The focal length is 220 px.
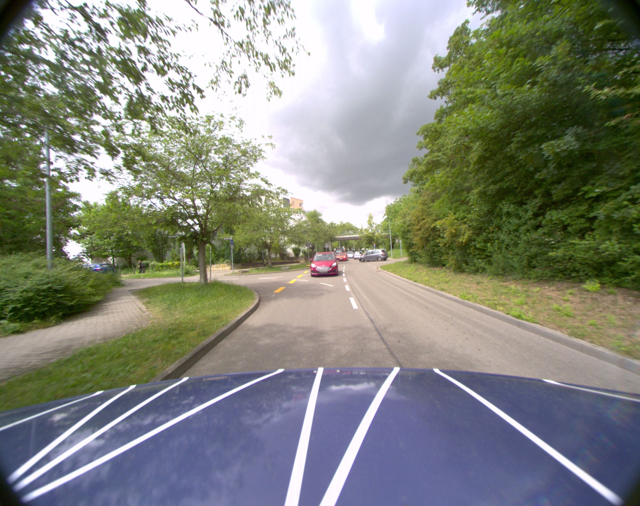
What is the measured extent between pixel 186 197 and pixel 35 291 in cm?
415

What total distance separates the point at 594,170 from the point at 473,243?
4661mm

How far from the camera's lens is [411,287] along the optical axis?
9442 mm

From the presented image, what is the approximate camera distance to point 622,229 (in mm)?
4277

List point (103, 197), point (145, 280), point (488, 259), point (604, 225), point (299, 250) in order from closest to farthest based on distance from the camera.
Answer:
point (604, 225) < point (103, 197) < point (488, 259) < point (145, 280) < point (299, 250)

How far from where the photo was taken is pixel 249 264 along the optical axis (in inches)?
1130

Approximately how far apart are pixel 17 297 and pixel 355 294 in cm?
902

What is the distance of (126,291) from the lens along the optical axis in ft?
38.5

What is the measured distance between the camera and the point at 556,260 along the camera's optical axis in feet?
16.3

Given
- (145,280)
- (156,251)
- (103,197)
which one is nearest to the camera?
(103,197)

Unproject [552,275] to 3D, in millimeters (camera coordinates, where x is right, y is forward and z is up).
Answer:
(6179, 6004, -521)

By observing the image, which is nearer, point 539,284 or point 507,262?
point 539,284

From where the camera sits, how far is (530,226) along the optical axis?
20.6 ft

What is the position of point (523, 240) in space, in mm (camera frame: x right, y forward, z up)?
(5859, 6512, 433)

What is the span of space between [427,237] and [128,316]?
1249 cm

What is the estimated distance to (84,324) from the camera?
5904 mm

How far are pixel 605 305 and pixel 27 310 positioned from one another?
12619 mm

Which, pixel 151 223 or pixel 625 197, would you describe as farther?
pixel 151 223

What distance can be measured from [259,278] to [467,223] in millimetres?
13146

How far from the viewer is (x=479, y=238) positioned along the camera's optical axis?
875cm

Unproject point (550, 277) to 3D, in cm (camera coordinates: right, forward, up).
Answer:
(610, 598, -60)

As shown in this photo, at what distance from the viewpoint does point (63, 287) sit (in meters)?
5.98

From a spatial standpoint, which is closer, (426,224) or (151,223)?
(151,223)
